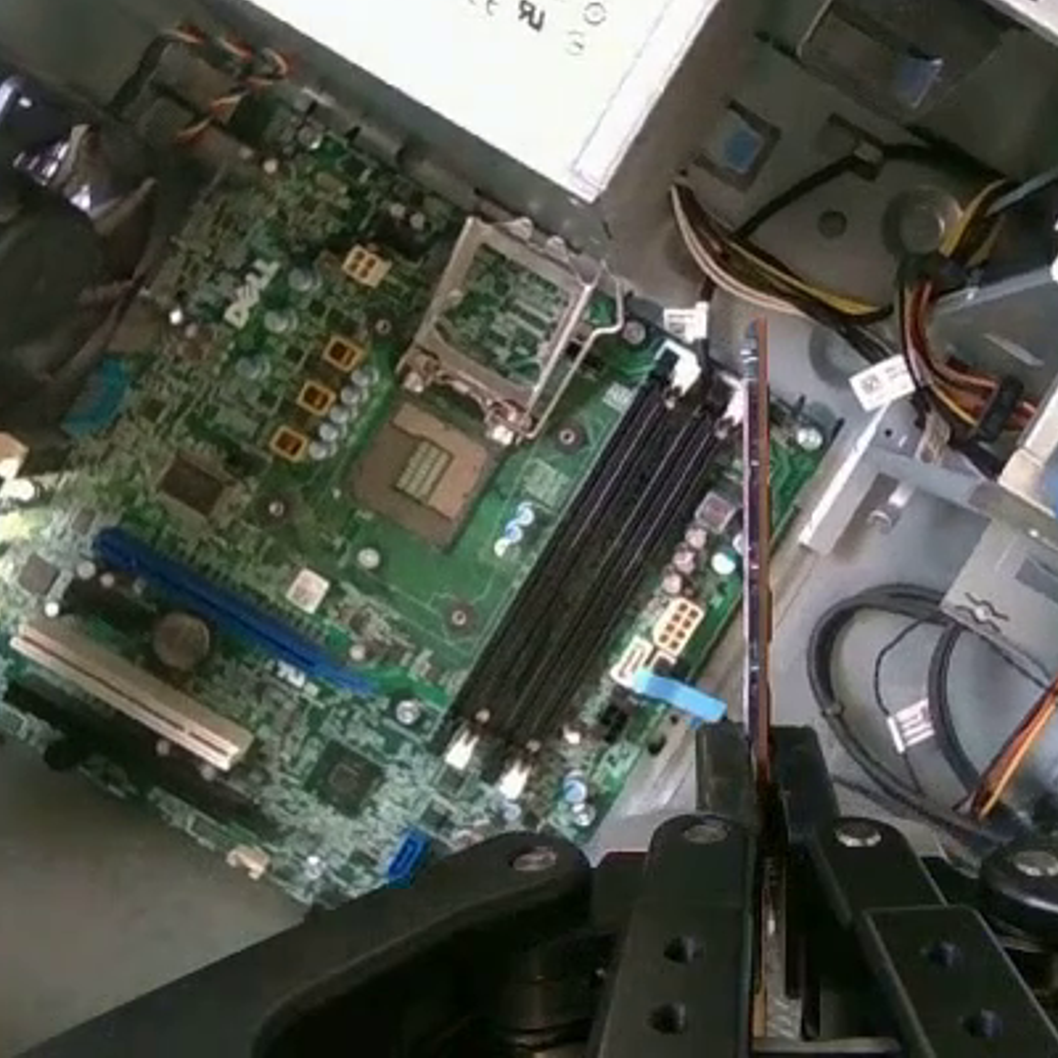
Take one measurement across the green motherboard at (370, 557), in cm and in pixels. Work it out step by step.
True span ≈ 24.6 cm
Edge pixels: (211, 844), (545, 243)
Span in pixels = √((545 − 211)² + (844 − 243)²) = 688 px
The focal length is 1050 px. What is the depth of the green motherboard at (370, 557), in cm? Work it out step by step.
Depth = focal length × true span ÷ span in pixels = 1050 × 24.6 ÷ 688 = 37.5 cm
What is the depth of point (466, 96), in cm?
22.2
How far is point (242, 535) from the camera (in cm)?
36.8
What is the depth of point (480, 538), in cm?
36.9
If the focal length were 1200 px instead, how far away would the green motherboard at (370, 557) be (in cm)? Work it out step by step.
Depth = focal length × true span ÷ span in pixels = 1200 × 24.6 ÷ 688 = 42.9 cm
